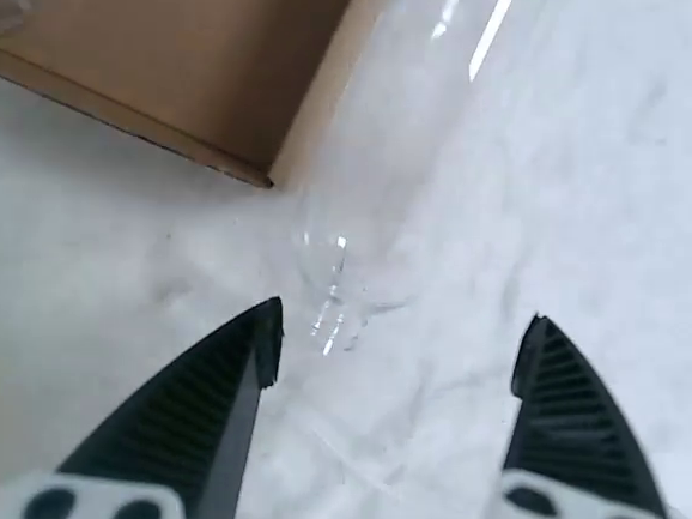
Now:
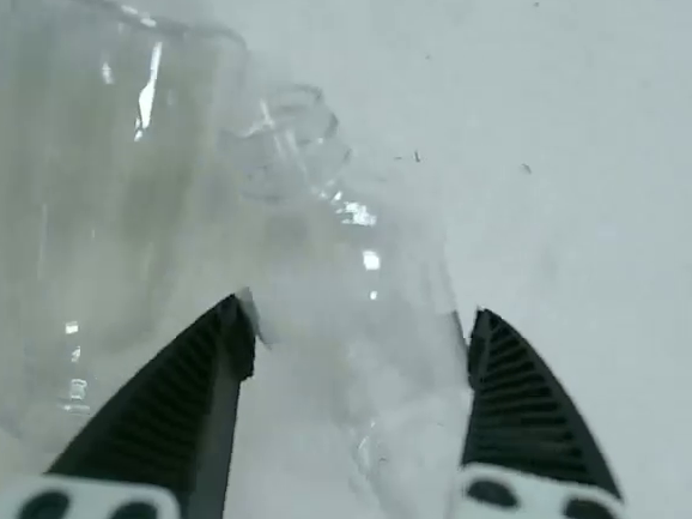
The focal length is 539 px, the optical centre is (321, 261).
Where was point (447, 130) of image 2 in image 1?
out of view
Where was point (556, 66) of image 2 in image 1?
out of view
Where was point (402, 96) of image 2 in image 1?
out of view
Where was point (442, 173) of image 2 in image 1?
out of view
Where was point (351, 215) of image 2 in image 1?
out of view
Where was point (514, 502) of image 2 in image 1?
on the gripper
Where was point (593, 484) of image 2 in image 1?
on the gripper
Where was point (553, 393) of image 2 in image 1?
on the gripper
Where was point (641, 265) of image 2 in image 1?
out of view
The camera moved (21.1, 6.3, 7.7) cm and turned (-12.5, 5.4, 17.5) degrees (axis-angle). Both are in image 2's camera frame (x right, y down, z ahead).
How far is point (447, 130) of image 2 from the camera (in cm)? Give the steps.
In image 1: out of view, so can't triangulate
Estimated depth ≈ 13.7 cm
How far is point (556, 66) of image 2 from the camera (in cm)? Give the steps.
In image 1: out of view, so can't triangulate
Estimated depth ≈ 13.4 cm
